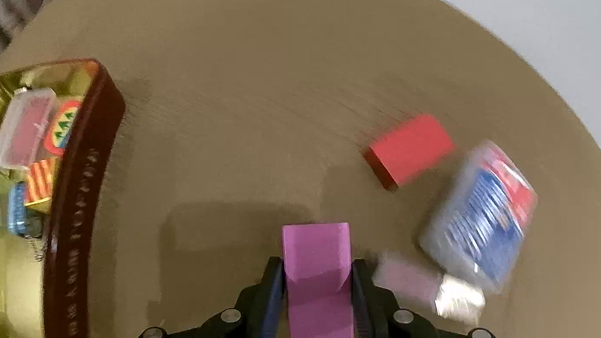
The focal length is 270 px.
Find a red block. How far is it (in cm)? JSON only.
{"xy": [410, 150], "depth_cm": 16.9}
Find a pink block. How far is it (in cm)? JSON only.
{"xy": [318, 285], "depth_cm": 11.5}
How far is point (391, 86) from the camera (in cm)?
20.1
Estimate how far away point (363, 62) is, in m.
0.202
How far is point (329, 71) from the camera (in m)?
0.194
